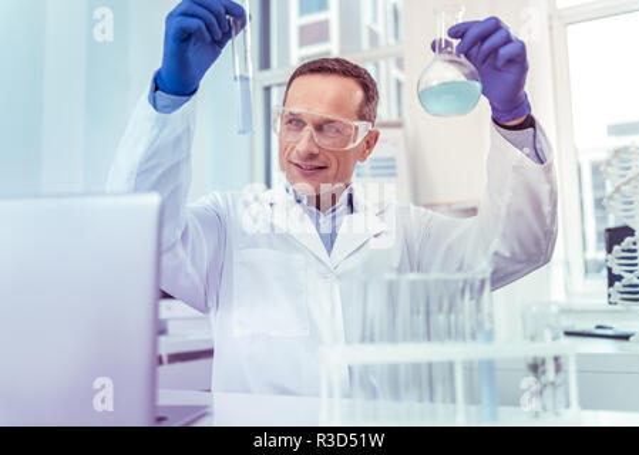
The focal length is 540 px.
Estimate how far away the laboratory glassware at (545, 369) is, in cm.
63.5
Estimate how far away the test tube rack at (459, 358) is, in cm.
60.0
